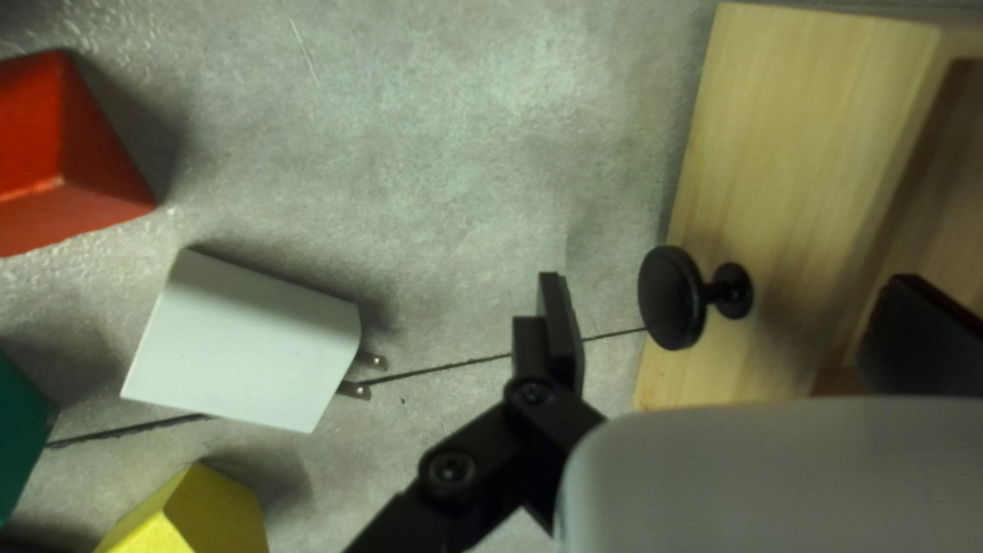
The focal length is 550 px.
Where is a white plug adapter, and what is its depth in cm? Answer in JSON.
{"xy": [246, 343], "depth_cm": 14.6}
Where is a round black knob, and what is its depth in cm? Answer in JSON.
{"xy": [672, 297], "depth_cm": 16.4}
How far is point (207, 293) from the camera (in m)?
0.140
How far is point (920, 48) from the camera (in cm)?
10.5
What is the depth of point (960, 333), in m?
0.120
